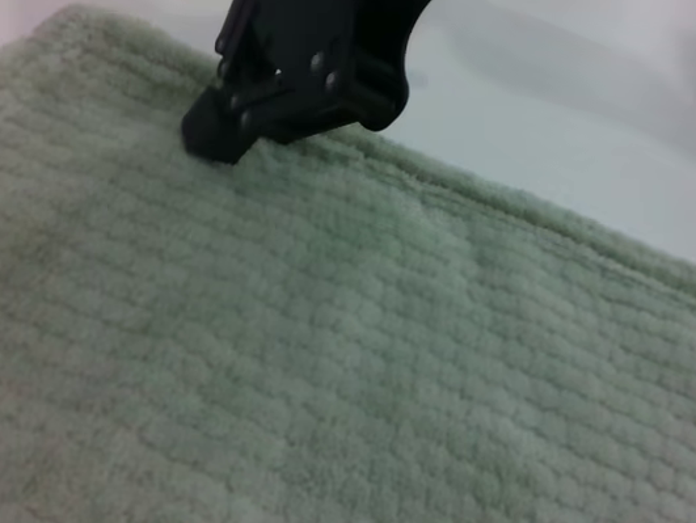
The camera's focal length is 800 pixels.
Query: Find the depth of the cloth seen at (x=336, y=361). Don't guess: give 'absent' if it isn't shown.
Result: From where the picture was taken, the cloth seen at (x=336, y=361) is about 22.7 centimetres away.
